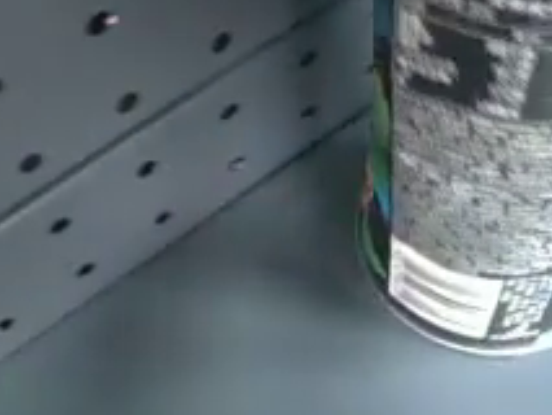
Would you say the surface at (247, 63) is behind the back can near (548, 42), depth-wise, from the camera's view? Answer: yes
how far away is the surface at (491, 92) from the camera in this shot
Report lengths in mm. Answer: It's roughly 135 mm from the lens.
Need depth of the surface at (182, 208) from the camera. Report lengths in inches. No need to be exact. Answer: Looks like 9 in.
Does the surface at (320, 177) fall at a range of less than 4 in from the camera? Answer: no
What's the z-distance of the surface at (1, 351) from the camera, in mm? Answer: Close to 218 mm.
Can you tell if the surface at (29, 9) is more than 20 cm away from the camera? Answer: no
